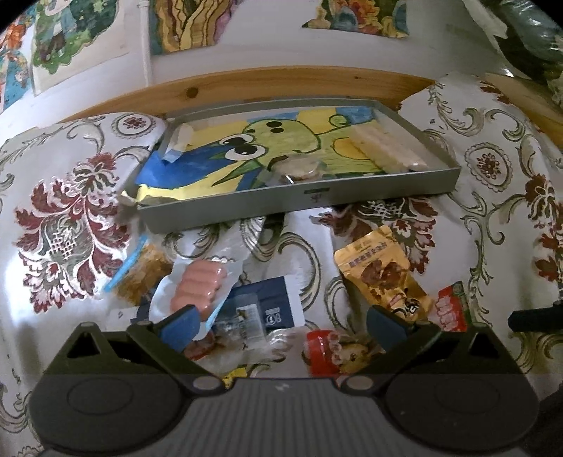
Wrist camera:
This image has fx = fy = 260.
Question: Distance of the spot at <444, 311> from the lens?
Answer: 18 centimeters

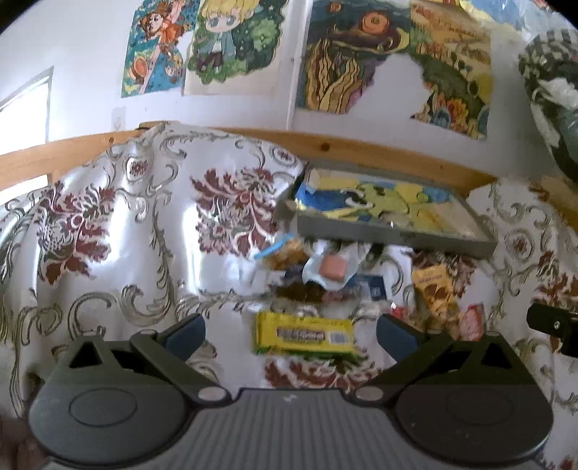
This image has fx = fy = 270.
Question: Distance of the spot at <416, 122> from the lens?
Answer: 57 centimeters

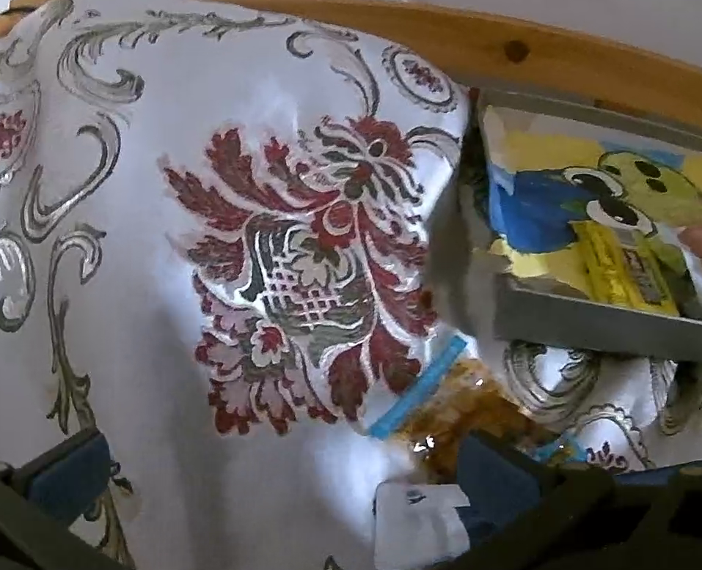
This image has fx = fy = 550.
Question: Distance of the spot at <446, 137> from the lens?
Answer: 34 centimeters

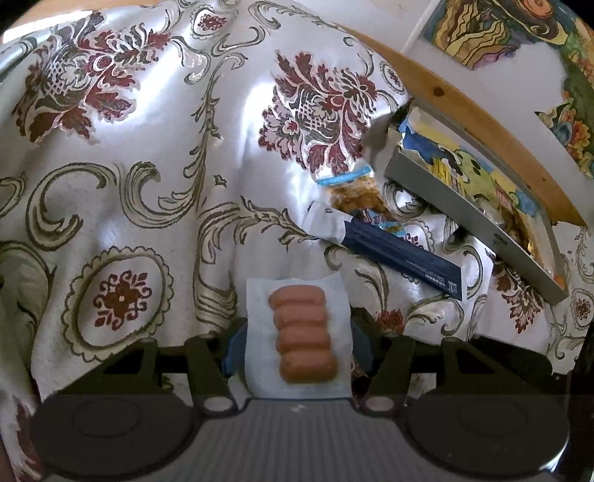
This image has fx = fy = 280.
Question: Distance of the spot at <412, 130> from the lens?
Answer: 36 centimeters

